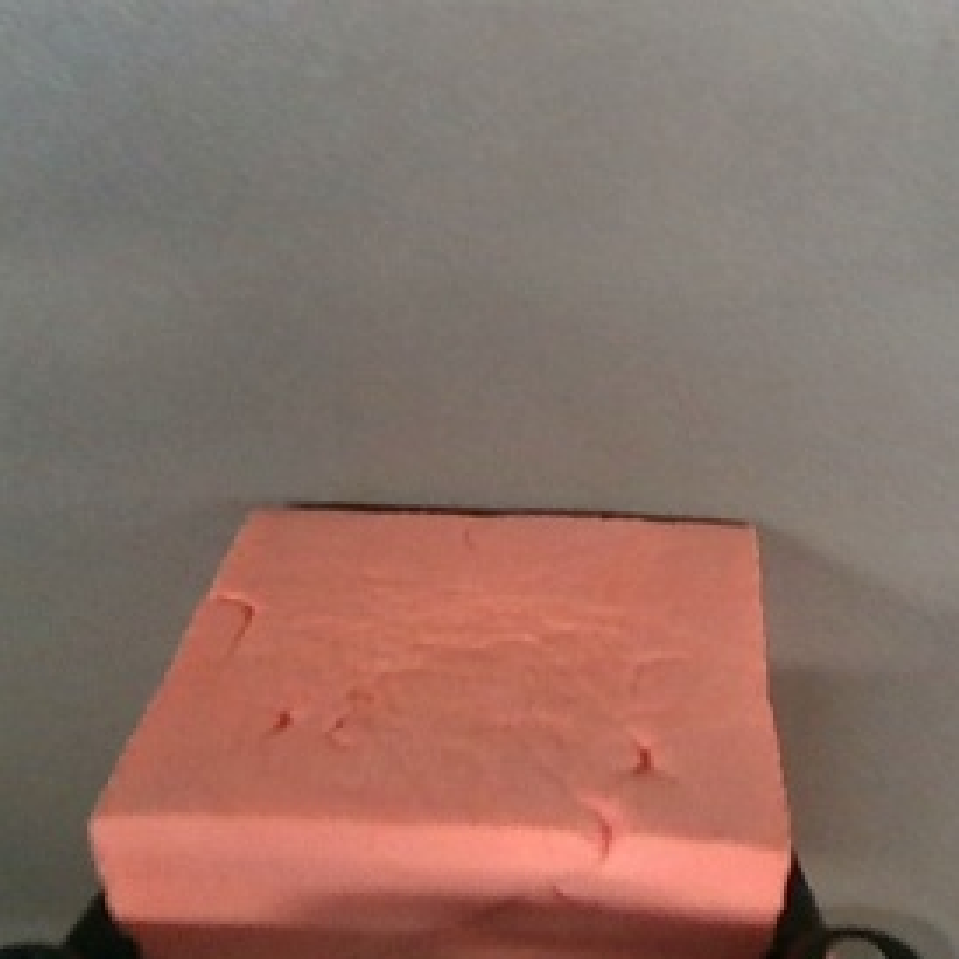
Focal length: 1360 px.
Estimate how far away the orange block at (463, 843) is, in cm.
11.6
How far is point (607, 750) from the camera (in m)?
0.127
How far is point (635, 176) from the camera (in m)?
0.154
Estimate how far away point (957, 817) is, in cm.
17.2
